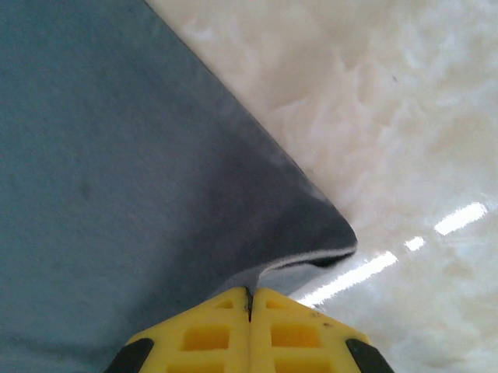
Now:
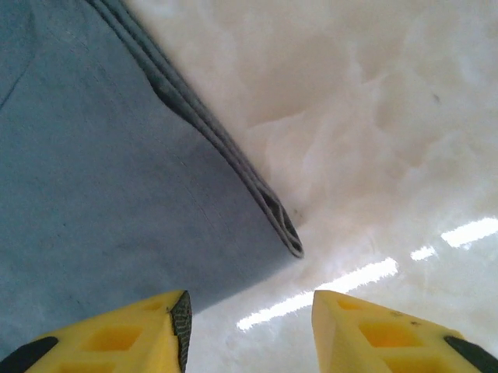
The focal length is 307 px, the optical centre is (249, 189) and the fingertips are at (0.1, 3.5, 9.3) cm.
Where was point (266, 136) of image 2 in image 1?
[282, 117]
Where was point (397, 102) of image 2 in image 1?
[369, 83]
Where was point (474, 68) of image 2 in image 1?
[415, 57]
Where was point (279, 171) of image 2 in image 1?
[294, 142]
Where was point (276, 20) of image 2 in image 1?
[282, 37]
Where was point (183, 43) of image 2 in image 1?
[218, 58]
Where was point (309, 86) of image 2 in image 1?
[309, 78]
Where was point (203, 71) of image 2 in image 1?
[234, 76]
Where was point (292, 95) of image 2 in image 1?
[297, 86]
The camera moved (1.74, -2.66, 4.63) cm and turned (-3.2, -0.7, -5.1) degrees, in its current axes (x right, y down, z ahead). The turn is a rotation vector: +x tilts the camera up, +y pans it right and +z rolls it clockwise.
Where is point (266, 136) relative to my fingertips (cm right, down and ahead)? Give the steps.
Same point in image 1: (282, 117)
Lens distortion: small
Without the rotation = (282, 117) rotated by (3.2, 0.7, 5.1) degrees = (293, 102)
Disparity in y = 102 - 136 = -34 px
Pixels from centre = 102 - 189 = -87 px
Depth = (focal length × move down - pixels from centre × move ahead) / disparity = (307 × (-2.66) - (-87) × 4.63) / (-34) = (-816.62 - (-402.81)) / (-34) = -413.81 / (-34) = 12.2 cm
Right of the camera = (x - centre x) × depth / focal length = (266 - 249) × 12.2 / 307 = 0.7 cm
Down from the camera = (y - centre y) × depth / focal length = (136 - 189) × 12.2 / 307 = -2.1 cm
Offset = (right, down, depth) - fingertips = (0.7, -2.1, 12.2) - (0.1, 3.5, 9.3) = (0.6, -5.6, 2.9) cm
Between the fingers? no
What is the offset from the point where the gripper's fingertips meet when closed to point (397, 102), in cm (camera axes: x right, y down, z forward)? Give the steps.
Same point in image 1: (369, 83)
Lens distortion: small
Without the rotation = (369, 83) rotated by (3.2, 0.7, 5.1) degrees = (386, 74)
Disparity in y = 74 - 102 = -28 px
Pixels from centre = 74 - 189 = -115 px
Depth = (focal length × move down - pixels from centre × move ahead) / disparity = (307 × (-2.66) - (-115) × 4.63) / (-28) = (-816.62 - (-532.45)) / (-28) = -284.17 / (-28) = 10.1 cm
Right of the camera = (x - centre x) × depth / focal length = (397 - 249) × 10.1 / 307 = 4.9 cm
Down from the camera = (y - centre y) × depth / focal length = (102 - 189) × 10.1 / 307 = -2.9 cm
Offset = (right, down, depth) - fingertips = (4.9, -2.9, 10.1) - (0.1, 3.5, 9.3) = (4.8, -6.4, 0.8) cm
Between the fingers? no
